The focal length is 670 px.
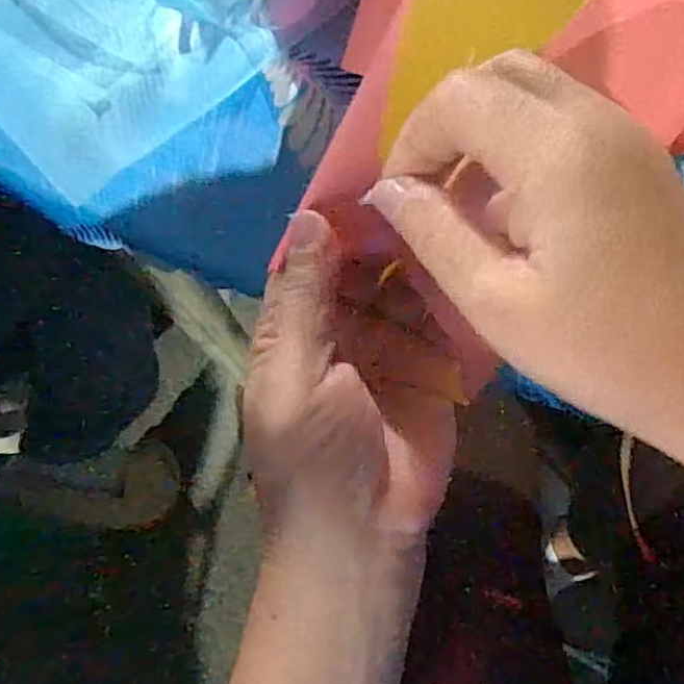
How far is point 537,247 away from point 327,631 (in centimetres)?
13.4

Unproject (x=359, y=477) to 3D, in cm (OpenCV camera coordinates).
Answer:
(0.7, 4.0, 20.7)

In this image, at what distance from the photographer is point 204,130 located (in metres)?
0.33

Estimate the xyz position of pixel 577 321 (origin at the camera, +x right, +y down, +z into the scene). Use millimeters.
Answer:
(55, -5, 151)

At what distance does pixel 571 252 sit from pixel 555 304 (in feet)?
0.04

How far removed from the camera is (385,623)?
8.69 inches

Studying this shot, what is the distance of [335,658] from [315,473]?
0.199ft

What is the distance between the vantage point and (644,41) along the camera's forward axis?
0.24 metres

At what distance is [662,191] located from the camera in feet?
0.48

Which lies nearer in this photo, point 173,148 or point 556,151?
point 556,151

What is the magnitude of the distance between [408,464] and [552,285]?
93 mm

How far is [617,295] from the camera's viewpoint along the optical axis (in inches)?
5.77

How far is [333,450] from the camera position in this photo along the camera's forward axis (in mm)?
202

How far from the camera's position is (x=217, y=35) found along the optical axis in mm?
333

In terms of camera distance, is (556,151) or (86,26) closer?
(556,151)

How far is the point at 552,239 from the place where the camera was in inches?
5.81

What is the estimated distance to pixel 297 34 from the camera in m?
0.32

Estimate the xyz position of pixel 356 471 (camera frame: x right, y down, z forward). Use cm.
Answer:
(0.6, 3.8, 20.6)

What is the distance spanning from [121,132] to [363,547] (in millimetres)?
226

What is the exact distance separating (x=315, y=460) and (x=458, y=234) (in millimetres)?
79
